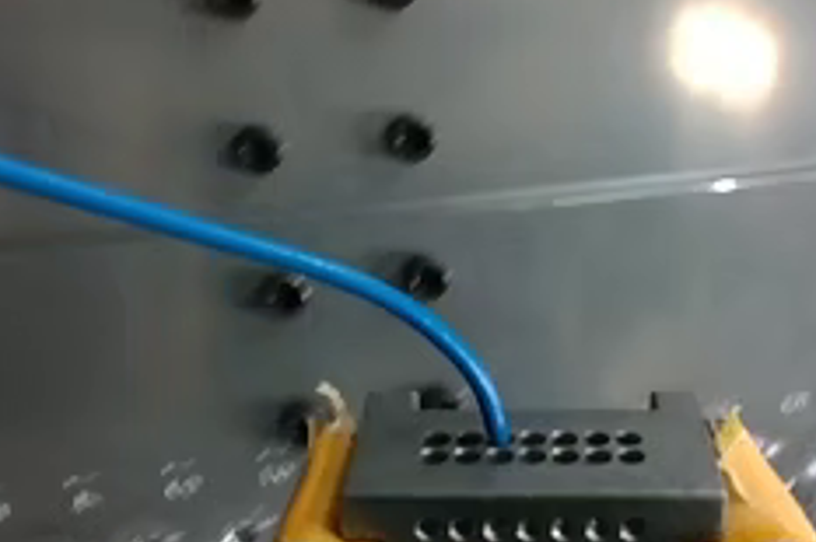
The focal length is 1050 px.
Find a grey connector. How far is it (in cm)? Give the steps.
Pixel: (534, 466)
Endpoints: (348, 475), (719, 475)
Size in the image = 719 - 348 = 371 px
Physical size ~ 4.1 cm
Distance from the camera = focal length * physical size / size in the image = 1050 * 4.1 / 371 = 11.6 cm
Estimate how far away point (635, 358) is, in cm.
23.7
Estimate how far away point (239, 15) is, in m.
0.204
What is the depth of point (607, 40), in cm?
21.7
